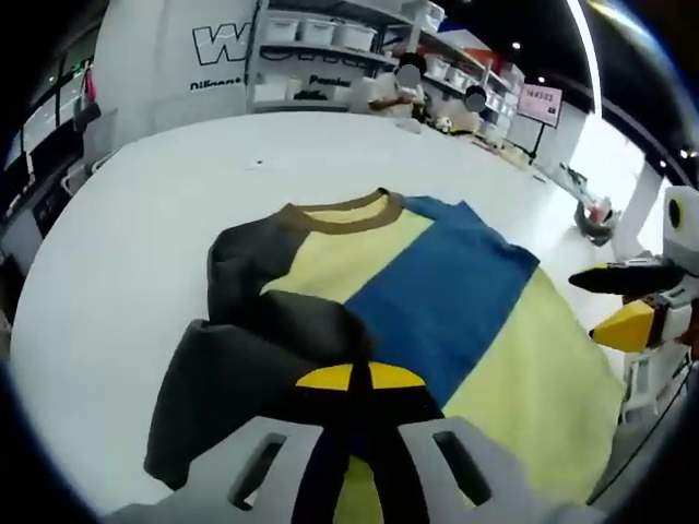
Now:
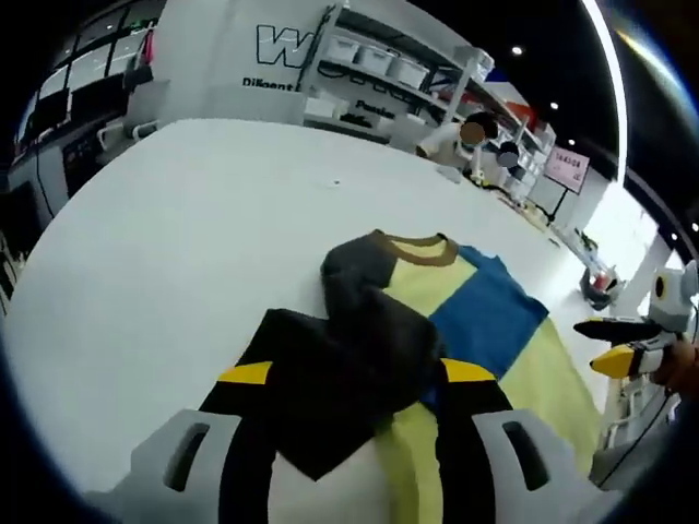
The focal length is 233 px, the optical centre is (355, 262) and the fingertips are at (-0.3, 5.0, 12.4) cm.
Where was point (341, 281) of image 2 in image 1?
[221, 273]
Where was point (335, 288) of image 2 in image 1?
[218, 282]
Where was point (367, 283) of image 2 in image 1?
[255, 274]
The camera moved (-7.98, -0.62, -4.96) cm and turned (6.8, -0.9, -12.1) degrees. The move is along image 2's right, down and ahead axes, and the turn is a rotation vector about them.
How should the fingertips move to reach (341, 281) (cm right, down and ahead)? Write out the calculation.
In image 1: (221, 273)
Lens distortion: too large to triangulate
Depth by eye: about 17.4 cm
Right of the camera = (x - centre x) * depth / focal length = (341 - 355) * 17.4 / 233 = -1.0 cm
Down from the camera = (y - centre y) * depth / focal length = (281 - 262) * 17.4 / 233 = 1.4 cm
Offset = (right, down, depth) - fingertips = (-1.0, 1.4, 17.4) - (-0.3, 5.0, 12.4) = (-0.7, -3.6, 5.0) cm
Would the fingertips close on that exact spot? no
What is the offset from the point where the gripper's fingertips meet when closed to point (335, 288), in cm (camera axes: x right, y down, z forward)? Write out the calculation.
In image 1: (218, 282)
Lens distortion: too large to triangulate
Depth by eye: about 17.0 cm
Right of the camera = (x - centre x) * depth / focal length = (335 - 355) * 17.0 / 233 = -1.5 cm
Down from the camera = (y - centre y) * depth / focal length = (288 - 262) * 17.0 / 233 = 1.9 cm
Offset = (right, down, depth) - fingertips = (-1.5, 1.9, 17.0) - (-0.3, 5.0, 12.4) = (-1.2, -3.1, 4.6) cm
Would the fingertips close on that exact spot? no
